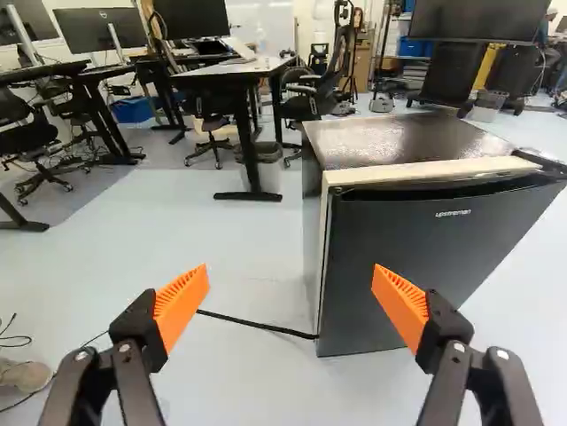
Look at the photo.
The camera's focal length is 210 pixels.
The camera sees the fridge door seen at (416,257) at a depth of 48 cm.
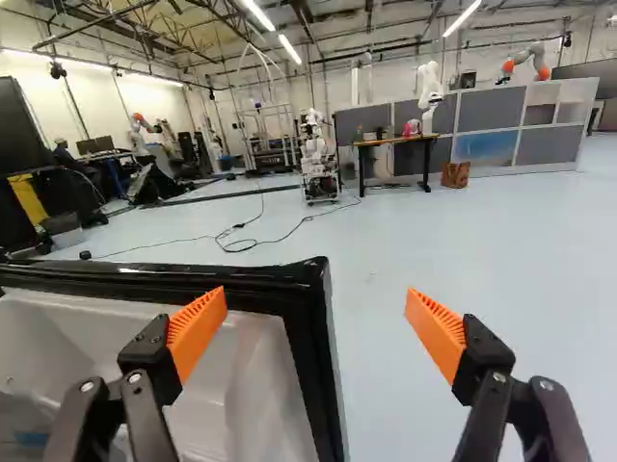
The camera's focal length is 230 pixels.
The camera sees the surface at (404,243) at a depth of 190 cm.
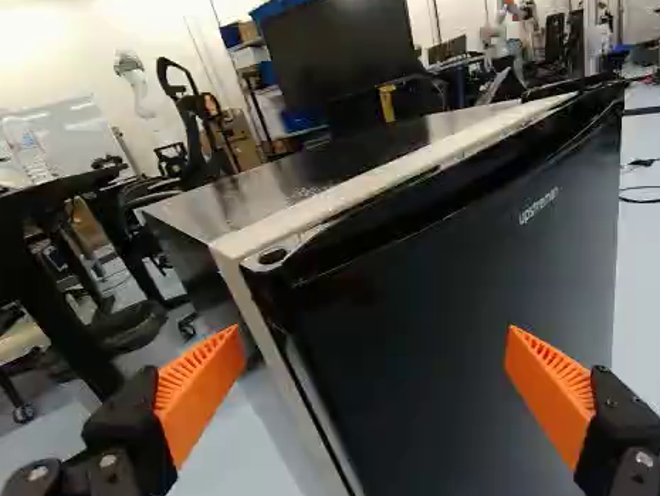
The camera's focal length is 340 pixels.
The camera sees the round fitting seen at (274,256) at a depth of 17 cm.
